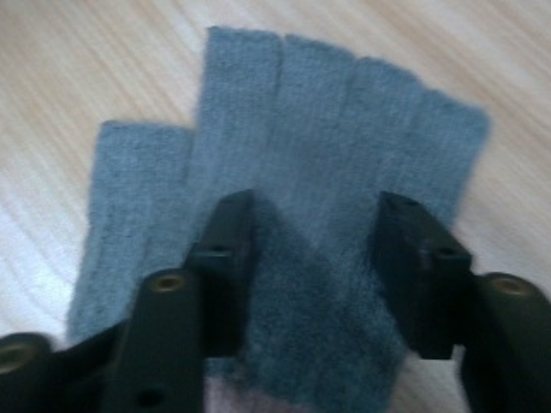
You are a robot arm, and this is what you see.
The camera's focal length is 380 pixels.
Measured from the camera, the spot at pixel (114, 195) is 10 cm away.
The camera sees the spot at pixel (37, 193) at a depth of 12 cm.
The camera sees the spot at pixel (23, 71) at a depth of 13 cm.
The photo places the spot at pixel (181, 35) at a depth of 13 cm.
